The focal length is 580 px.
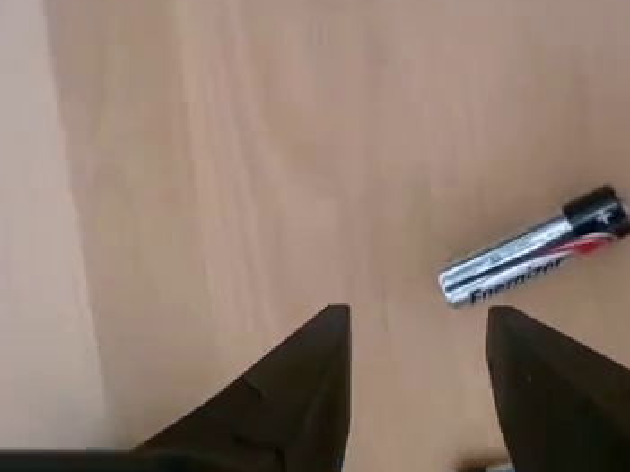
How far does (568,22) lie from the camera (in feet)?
0.456

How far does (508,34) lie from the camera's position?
0.475 feet

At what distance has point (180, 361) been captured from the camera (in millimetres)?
200

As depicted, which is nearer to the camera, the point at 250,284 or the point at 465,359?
the point at 465,359

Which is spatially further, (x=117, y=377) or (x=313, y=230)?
(x=117, y=377)

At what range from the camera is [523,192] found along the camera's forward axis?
14.9 cm

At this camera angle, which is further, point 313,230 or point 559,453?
point 313,230

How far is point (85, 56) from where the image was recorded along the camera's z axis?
19.6cm

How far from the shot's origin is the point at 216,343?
7.60 inches

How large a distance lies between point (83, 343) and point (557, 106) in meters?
0.175

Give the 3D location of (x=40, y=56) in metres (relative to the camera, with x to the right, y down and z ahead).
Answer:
(-0.091, -0.060, 0.203)

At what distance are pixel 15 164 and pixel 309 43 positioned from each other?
117mm

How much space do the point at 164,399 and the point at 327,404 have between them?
0.141 metres

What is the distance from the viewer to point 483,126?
151 millimetres

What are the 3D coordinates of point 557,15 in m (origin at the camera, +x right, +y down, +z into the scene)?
(0.061, -0.056, 0.140)

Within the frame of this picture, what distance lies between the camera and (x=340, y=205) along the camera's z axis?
0.170 m

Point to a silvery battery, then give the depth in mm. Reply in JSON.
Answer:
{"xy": [535, 252], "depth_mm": 141}

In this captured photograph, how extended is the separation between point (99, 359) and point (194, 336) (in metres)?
0.041
